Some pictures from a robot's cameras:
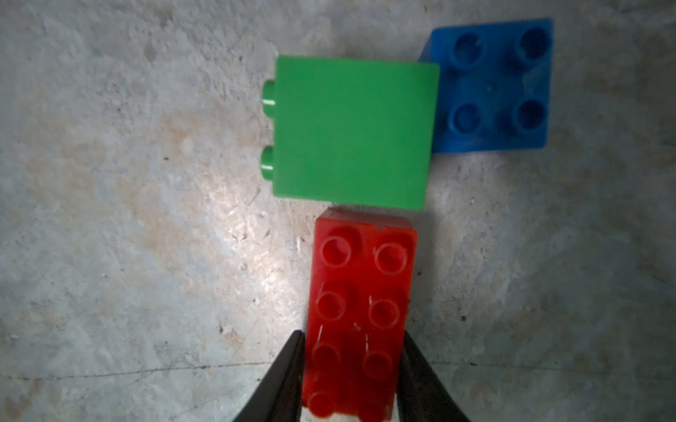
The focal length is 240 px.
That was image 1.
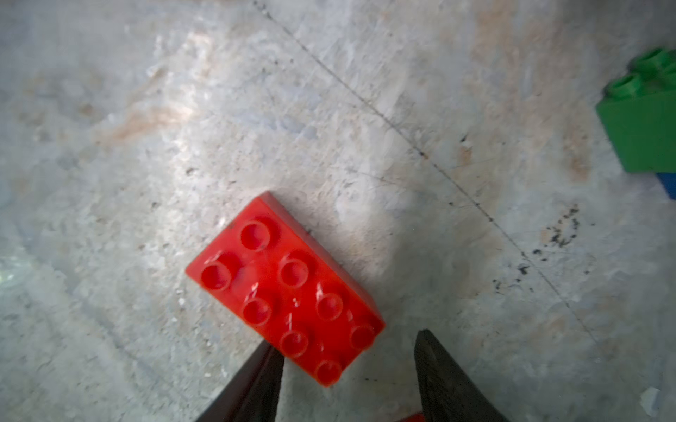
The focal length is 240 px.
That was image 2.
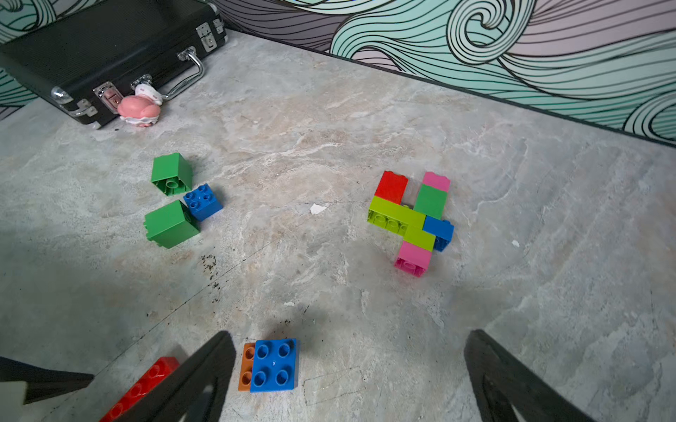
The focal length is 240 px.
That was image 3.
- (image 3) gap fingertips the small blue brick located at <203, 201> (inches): 11
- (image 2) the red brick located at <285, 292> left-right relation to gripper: left
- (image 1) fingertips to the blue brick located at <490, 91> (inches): 4
